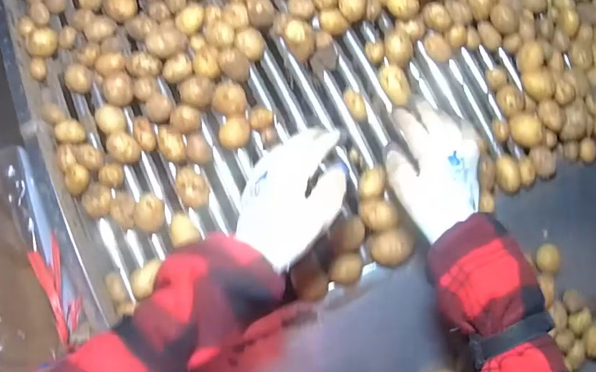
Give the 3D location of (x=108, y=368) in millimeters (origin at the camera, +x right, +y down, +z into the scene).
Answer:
(-142, 146, 301)

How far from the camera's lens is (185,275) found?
340 mm

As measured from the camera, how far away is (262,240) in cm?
40.0

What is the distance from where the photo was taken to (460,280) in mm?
377

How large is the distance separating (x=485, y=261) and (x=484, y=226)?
3.5 cm

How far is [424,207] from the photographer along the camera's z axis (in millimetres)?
432

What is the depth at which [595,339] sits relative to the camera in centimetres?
51.6

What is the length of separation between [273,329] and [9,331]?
1.528ft

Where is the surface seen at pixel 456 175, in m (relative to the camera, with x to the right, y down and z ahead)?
(0.163, -0.009, 0.432)

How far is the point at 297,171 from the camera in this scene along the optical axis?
40.8cm

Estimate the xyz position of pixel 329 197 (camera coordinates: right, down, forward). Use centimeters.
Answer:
(2.9, 1.1, 40.7)

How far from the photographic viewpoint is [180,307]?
13.10 inches

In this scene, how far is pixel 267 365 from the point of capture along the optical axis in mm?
552

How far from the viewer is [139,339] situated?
1.056ft
